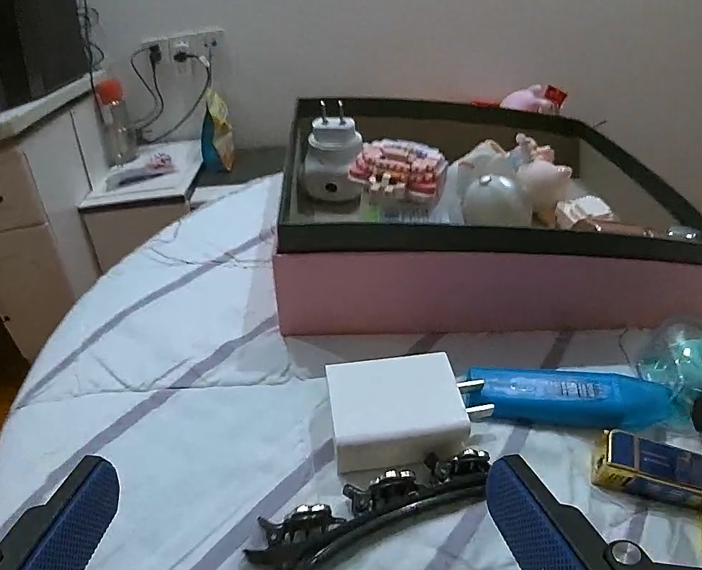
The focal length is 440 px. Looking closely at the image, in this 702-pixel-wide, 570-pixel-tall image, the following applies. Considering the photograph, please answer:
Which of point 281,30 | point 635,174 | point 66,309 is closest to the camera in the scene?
point 635,174

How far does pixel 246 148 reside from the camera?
1289 millimetres

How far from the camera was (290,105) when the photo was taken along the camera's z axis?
123.6 centimetres

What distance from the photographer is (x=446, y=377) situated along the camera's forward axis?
0.162 metres

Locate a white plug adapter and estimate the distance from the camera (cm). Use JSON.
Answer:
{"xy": [330, 166], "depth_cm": 29.3}

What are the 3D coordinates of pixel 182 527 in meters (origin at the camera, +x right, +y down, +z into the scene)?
(-0.055, 0.081, 0.125)

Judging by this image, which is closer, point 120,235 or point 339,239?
point 339,239

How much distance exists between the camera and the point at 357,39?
1134mm

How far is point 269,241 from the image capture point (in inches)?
10.78

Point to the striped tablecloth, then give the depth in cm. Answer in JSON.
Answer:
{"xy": [180, 375], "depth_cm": 18.1}

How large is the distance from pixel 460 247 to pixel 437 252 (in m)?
0.011

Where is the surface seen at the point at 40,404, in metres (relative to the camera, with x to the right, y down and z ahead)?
(-0.140, 0.052, 0.160)

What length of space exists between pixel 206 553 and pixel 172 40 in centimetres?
131.4

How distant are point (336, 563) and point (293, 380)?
82 millimetres

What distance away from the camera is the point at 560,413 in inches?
6.50

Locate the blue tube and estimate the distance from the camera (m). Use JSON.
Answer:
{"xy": [561, 397], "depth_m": 0.167}

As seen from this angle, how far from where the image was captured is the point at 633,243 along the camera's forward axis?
7.44 inches

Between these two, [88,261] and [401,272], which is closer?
[401,272]

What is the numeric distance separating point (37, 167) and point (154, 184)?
0.305 m

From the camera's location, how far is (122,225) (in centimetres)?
98.9
